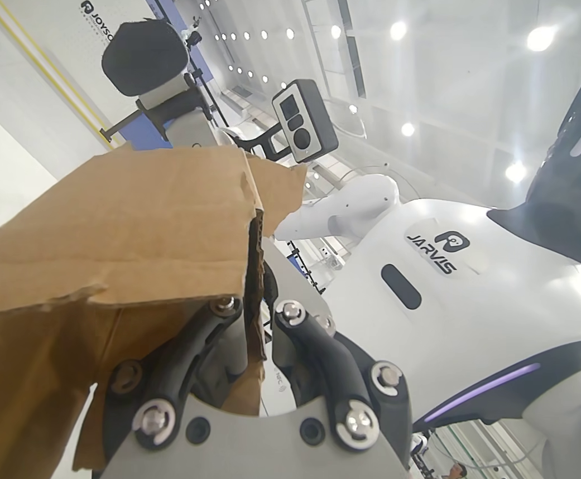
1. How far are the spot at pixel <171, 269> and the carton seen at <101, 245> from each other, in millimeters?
24 millimeters.
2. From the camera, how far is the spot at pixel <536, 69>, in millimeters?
3047 millimeters.
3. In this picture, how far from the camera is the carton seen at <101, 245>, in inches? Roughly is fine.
3 inches.
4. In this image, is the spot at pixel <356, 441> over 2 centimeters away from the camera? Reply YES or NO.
YES.
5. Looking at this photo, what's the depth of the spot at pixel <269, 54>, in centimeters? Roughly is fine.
648 centimeters.
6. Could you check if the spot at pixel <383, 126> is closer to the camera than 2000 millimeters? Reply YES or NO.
NO.
